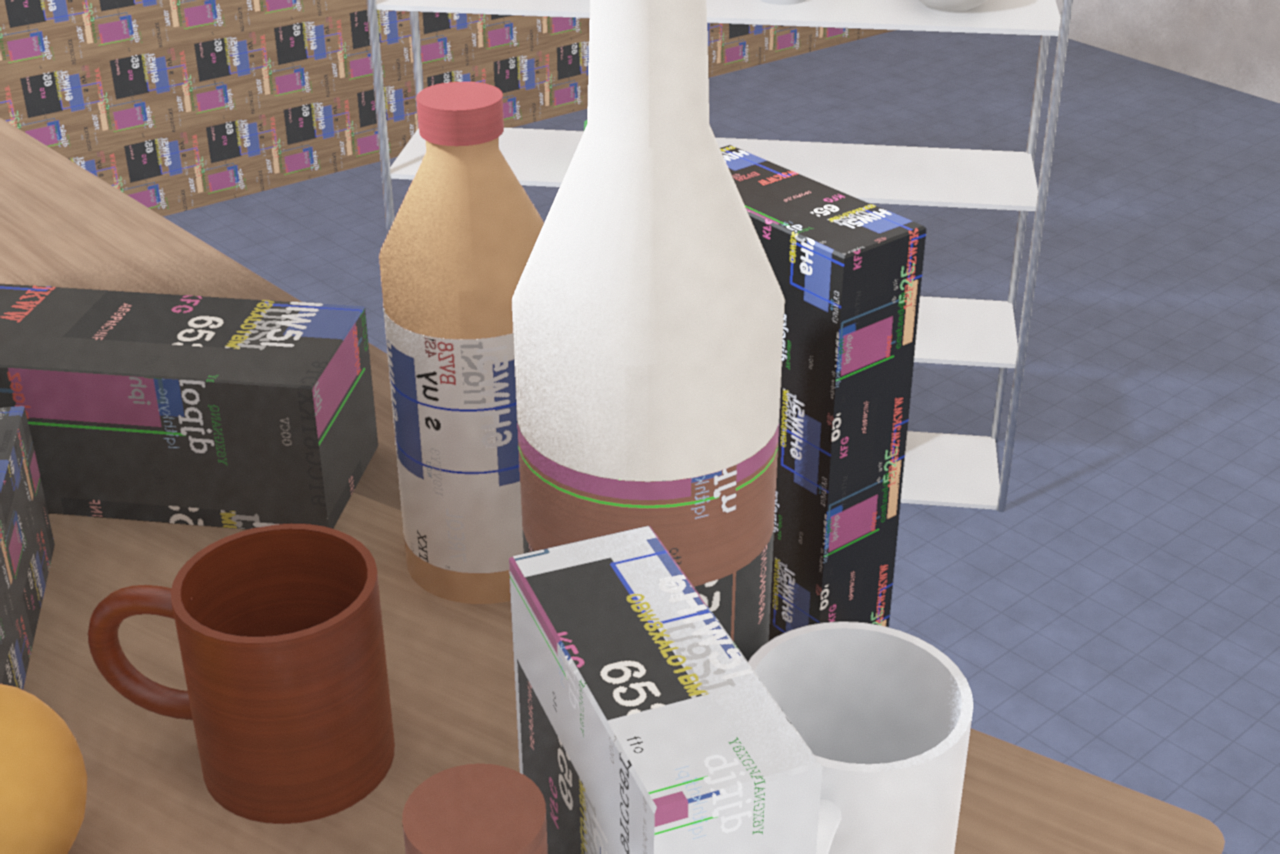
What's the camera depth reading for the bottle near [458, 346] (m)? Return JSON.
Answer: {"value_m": 0.588}
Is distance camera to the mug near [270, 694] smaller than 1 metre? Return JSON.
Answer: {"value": true}
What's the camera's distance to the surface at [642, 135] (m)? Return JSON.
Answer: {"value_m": 0.417}
